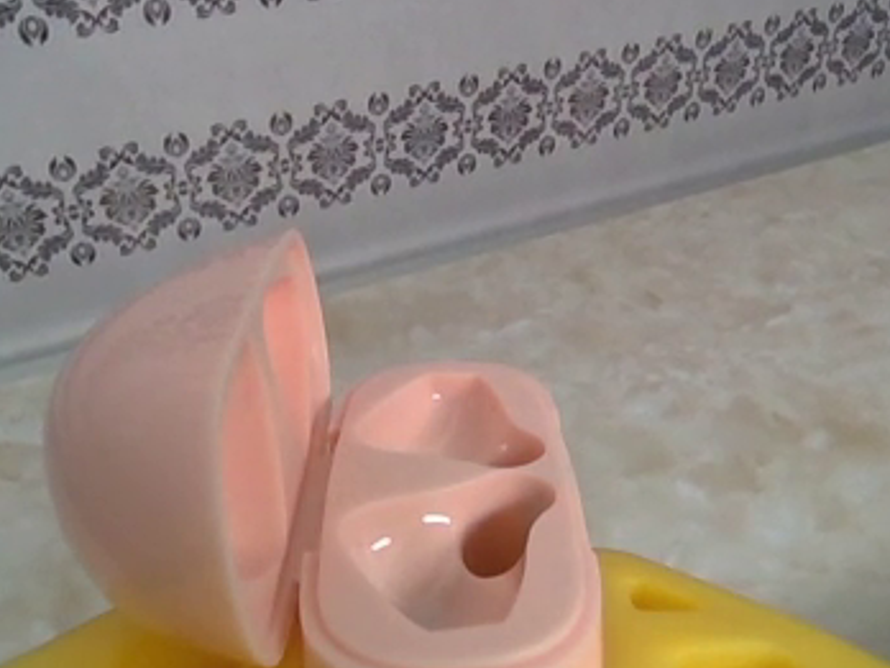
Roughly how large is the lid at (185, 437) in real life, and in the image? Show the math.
Actual span ≈ 2.9 cm
Edges: (172, 634), (198, 266)
Apparent span = √((198 − 172)² + (634 − 266)²) = 369 px
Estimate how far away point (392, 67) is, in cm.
58.8
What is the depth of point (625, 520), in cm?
47.1
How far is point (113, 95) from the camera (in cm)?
52.2
